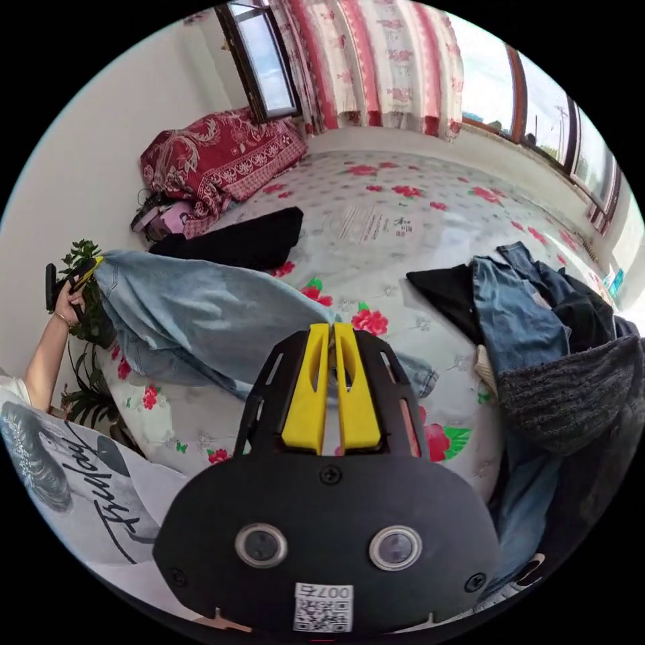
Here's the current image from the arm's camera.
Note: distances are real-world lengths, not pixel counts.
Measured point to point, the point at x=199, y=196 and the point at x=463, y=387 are 1.53m apart.
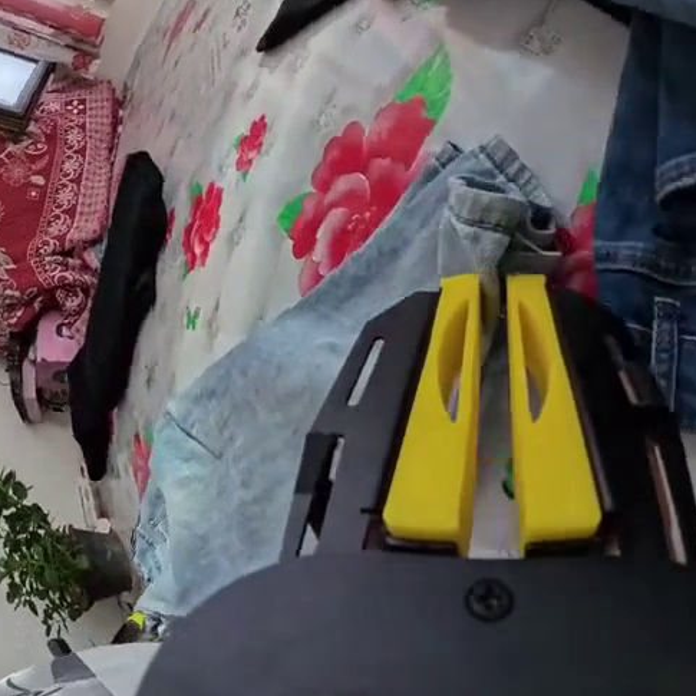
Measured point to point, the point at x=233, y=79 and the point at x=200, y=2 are 0.83m apart.
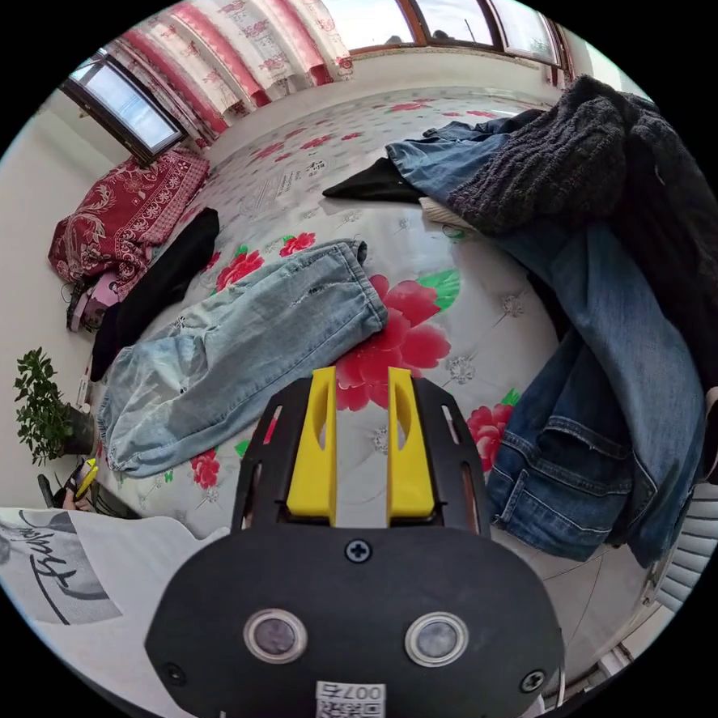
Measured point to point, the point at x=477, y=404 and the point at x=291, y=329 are 0.31m apart.
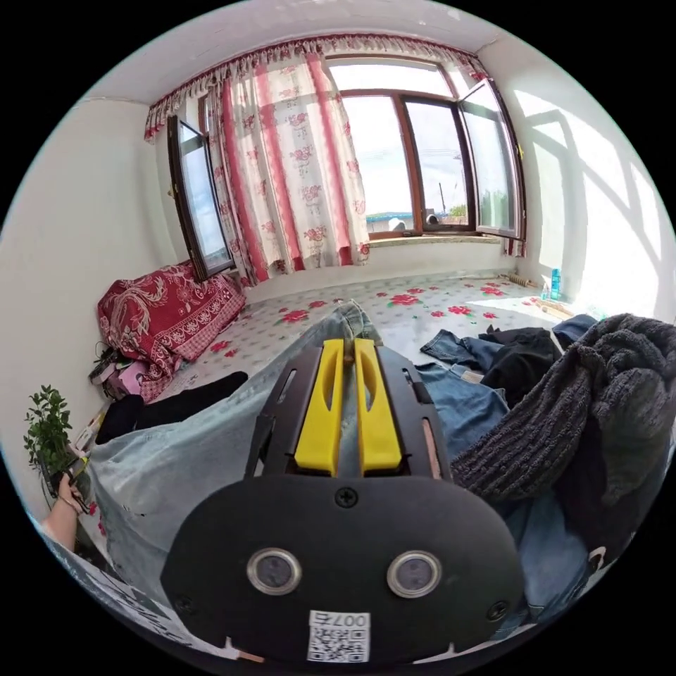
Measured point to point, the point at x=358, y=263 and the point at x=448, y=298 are 0.87m apart.
